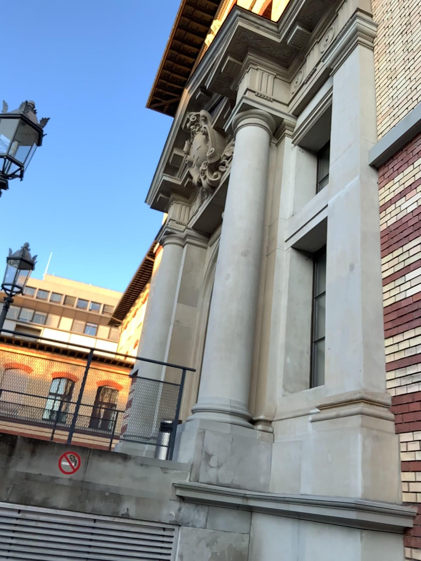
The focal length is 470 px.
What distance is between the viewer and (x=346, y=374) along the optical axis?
12.9ft

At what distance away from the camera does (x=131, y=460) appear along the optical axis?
177 inches

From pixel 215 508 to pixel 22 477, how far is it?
1.85 m

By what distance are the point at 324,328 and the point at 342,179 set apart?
160cm

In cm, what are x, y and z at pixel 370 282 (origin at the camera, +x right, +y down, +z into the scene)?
(143, 7, 417)

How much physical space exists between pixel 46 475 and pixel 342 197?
12.7ft

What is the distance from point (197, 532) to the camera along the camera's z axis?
4.50 m

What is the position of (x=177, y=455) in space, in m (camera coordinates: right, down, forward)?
(-0.32, 1.82, 4.71)

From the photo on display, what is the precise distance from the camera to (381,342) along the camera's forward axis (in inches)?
156

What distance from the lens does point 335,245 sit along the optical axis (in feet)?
15.2

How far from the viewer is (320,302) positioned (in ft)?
15.7

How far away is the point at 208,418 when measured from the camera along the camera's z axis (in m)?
4.95

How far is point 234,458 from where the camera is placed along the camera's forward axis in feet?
16.1

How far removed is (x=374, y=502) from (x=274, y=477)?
1.44 m

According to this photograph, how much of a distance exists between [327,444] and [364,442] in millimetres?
340

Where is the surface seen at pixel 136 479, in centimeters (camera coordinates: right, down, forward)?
(-70, 195, 444)

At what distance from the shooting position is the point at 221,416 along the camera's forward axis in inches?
197
